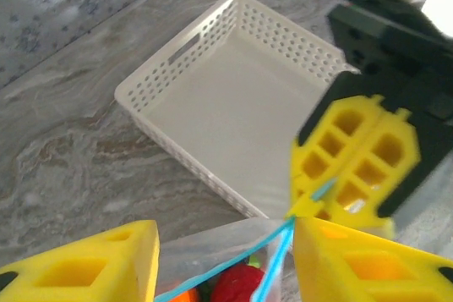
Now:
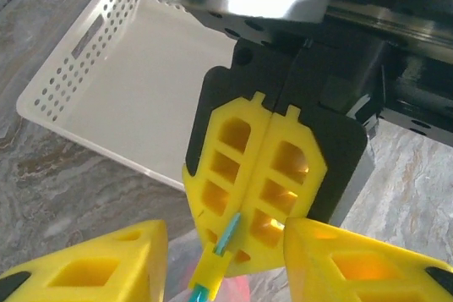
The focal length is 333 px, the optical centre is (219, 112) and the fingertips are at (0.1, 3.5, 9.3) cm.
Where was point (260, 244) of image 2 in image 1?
[341, 208]
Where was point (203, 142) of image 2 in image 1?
[317, 123]
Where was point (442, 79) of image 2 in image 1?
out of view
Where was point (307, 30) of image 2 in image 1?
[431, 59]
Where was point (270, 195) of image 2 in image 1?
[362, 172]
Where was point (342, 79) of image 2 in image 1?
[450, 97]
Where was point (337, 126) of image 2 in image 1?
[438, 129]
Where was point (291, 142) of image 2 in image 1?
[395, 135]
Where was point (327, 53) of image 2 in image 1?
[442, 77]
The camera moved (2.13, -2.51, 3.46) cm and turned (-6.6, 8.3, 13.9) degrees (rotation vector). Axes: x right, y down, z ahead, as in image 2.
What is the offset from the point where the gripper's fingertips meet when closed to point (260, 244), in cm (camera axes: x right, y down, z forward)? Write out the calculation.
Match in image 1: (341, 208)
Lens distortion: small
Corrected for the turn = (341, 208) rotated by (6.6, -8.3, -13.9) degrees = (301, 141)
Disparity in y = 141 - 244 = -103 px
Pixels from centre = 141 - 112 = 29 px
Depth = (focal length * move down - pixels from centre * move ahead) / disparity = (333 * (-2.51) - 29 * 3.46) / (-103) = (-835.83 - 100.34) / (-103) = -936.17 / (-103) = 9.1 cm
Right of the camera = (x - centre x) * depth / focal length = (260 - 219) * 9.1 / 333 = 1.1 cm
Down from the camera = (y - centre y) * depth / focal length = (244 - 112) * 9.1 / 333 = 3.6 cm
From the fingertips = (right, down, depth) - fingertips = (1.1, 3.6, 9.1) - (0.1, 3.5, 9.3) = (1.0, 0.1, -0.2) cm
Between the fingers? yes
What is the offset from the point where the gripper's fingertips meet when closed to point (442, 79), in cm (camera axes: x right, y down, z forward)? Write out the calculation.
Match in image 1: out of view, so can't triangulate
Estimated depth ≈ 9.3 cm
Right of the camera = (x - centre x) * depth / focal length = (442 - 219) * 9.3 / 333 = 6.2 cm
Down from the camera = (y - centre y) * depth / focal length = (79 - 112) * 9.3 / 333 = -0.9 cm
From the fingertips = (right, down, depth) - fingertips = (6.2, -0.9, 9.3) - (0.1, 3.5, 9.3) = (6.1, -4.4, 0.0) cm
Between the fingers? no
